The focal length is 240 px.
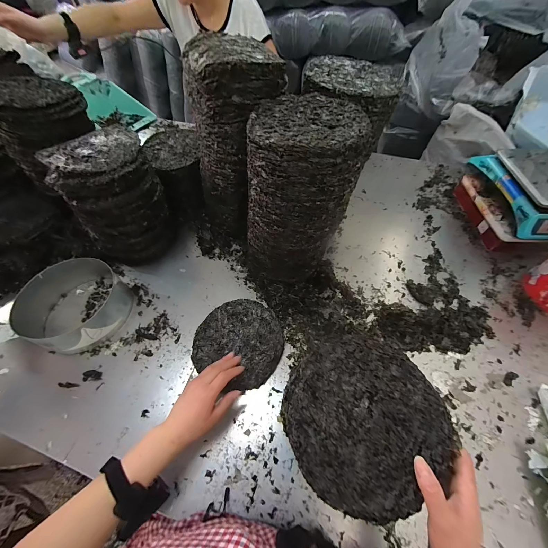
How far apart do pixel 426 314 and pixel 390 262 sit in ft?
0.528

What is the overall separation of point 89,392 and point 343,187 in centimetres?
62.6

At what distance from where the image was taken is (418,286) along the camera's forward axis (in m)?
0.617

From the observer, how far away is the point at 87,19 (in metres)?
0.796

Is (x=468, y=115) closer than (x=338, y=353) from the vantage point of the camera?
No

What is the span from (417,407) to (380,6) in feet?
5.561

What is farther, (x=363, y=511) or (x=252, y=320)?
(x=252, y=320)

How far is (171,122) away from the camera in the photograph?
112.0cm

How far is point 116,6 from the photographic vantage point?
84.3 centimetres

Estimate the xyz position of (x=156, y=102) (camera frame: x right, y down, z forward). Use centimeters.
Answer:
(-99.4, -145.0, 204.5)

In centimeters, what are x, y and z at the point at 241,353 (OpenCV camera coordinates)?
(-7.0, 17.2, 52.8)

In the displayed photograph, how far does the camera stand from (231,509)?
0.397m

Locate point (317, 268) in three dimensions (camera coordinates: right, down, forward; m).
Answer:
(0.116, -0.014, 0.650)

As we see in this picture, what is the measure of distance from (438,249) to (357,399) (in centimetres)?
57.0

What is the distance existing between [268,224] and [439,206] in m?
0.655

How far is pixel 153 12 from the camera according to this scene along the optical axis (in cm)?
93.7

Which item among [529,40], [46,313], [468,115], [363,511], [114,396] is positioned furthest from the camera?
[529,40]

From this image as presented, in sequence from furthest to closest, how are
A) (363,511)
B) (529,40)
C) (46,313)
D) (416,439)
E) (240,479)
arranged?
(529,40), (46,313), (240,479), (416,439), (363,511)

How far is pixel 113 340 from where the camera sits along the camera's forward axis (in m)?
0.564

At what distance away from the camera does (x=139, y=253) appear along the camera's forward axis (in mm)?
649

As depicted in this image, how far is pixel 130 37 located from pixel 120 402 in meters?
2.461

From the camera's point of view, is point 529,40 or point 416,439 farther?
point 529,40

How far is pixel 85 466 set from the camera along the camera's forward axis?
428 mm
